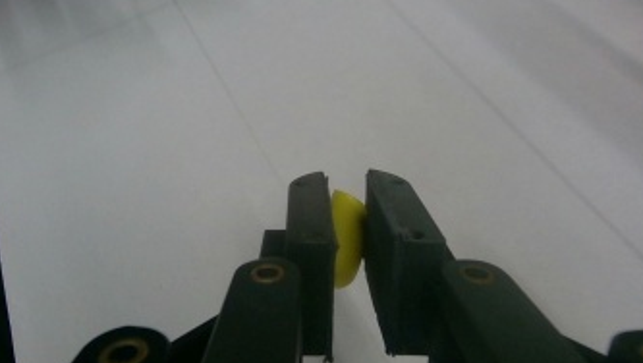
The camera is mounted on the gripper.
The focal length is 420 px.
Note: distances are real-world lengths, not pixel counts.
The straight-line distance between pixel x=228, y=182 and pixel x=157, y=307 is 5.3 centimetres.
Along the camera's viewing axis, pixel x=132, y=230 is 15.8 centimetres out.
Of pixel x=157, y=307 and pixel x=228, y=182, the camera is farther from pixel x=228, y=182.
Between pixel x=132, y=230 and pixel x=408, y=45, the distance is 14.5 centimetres.
